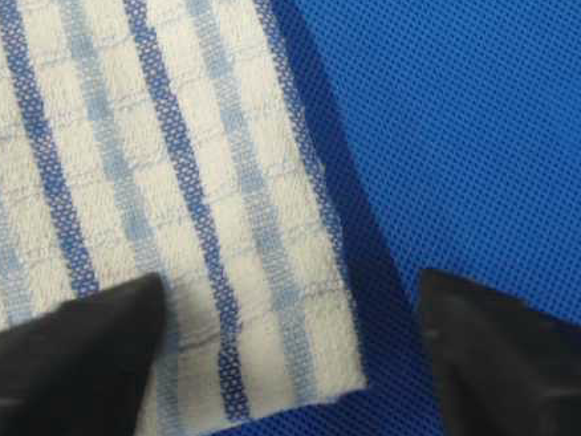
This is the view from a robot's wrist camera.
How distant is the spot at column 61, row 134 from the spot at column 256, row 313, in centimeters?
Around 5.2 centimetres.
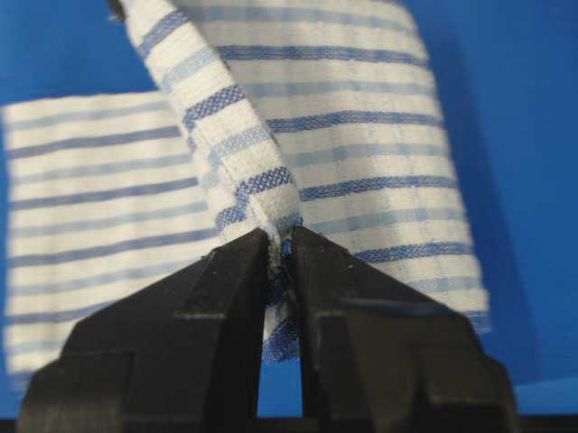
How distant is the spot at column 59, row 24 from the spot at column 554, row 214, in centimeters?
Around 27.5 centimetres.
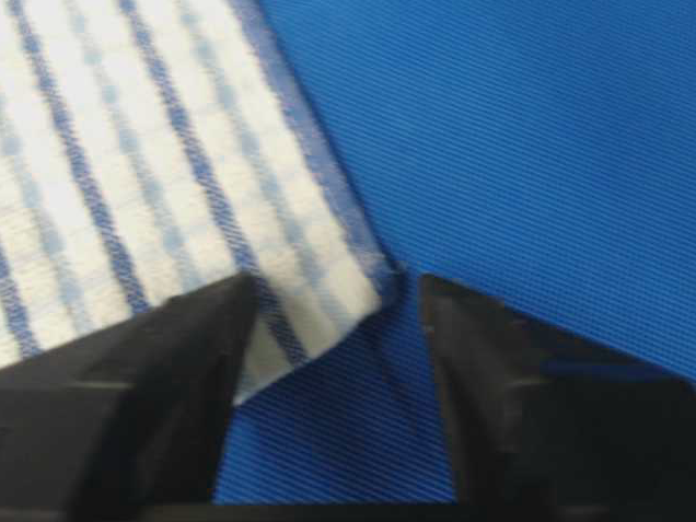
How distant is the spot at column 531, row 185 from the spot at column 625, row 103, in centimeters?
Around 3.4 centimetres.
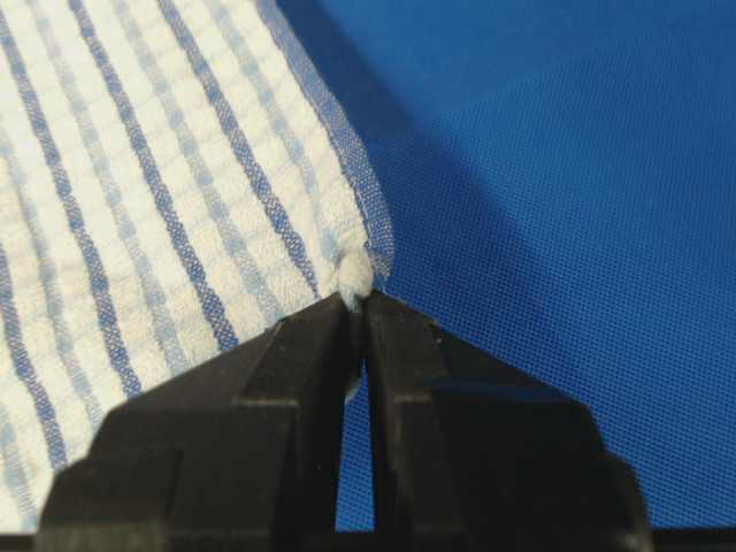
How distant is the spot at column 713, row 350 from the spot at column 731, row 32, in centimeters?
Around 11.8 centimetres.
